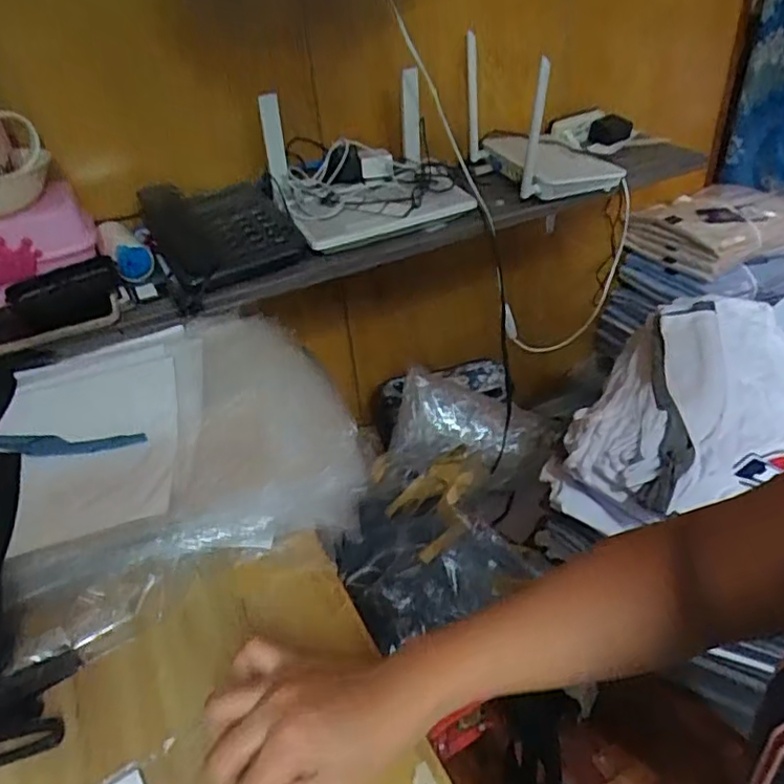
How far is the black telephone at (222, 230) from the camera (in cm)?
77.4
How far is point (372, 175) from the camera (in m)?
0.738
